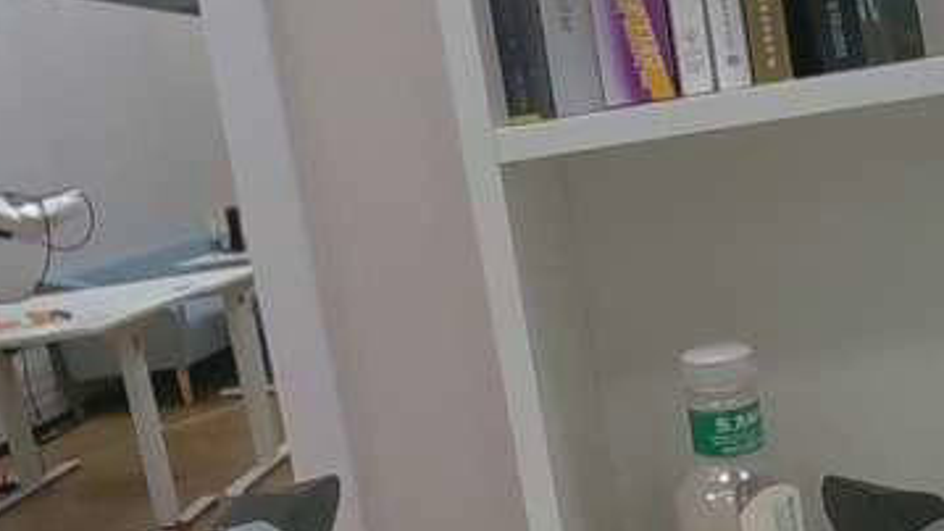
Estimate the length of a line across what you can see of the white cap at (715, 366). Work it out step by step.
Real span ≈ 4.1 cm
Edges: (682, 366), (755, 366)
Span in pixels = 755 - 682 = 73 px
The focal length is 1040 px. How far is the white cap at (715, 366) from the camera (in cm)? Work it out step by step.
Depth = focal length × real span / span in pixels = 1040 × 4.1 / 73 = 58.4 cm
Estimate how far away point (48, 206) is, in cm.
284.2
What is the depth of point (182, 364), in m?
5.139
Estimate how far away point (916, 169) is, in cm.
74.2
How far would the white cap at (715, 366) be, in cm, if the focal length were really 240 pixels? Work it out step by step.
Depth = focal length × real span / span in pixels = 240 × 4.1 / 73 = 13.5 cm
